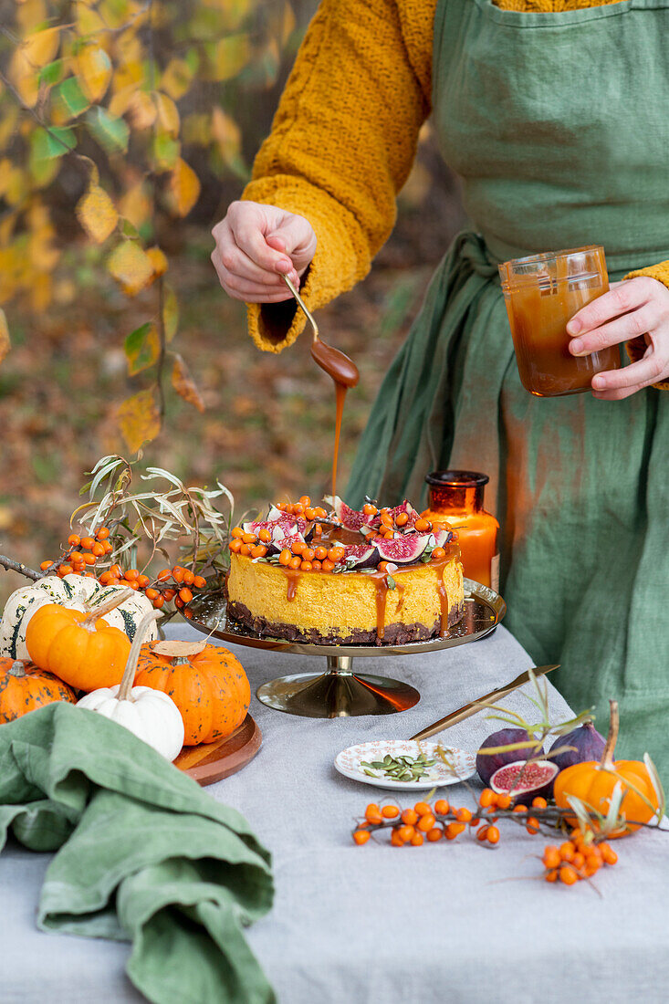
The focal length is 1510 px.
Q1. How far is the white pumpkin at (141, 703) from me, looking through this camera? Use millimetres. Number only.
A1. 1115

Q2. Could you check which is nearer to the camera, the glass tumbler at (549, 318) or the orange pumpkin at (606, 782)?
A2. orange pumpkin

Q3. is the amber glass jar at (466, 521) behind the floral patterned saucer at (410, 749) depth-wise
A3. Yes

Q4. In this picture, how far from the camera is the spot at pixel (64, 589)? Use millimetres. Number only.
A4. 1257

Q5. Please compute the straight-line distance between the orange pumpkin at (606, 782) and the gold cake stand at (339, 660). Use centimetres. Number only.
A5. 36.0

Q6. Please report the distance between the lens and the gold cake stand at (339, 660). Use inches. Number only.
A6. 52.6

